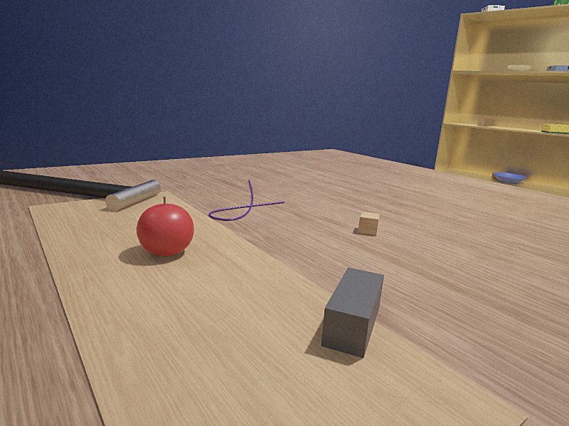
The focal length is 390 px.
[INFO] the hammer at [84, 188] camera depth: 25.3 inches
[INFO] the block at [352, 312] distance to camera: 11.2 inches
[INFO] closer to viewer the spot at pixel [273, 388] vs the spot at pixel [170, 249]: The spot at pixel [273, 388]
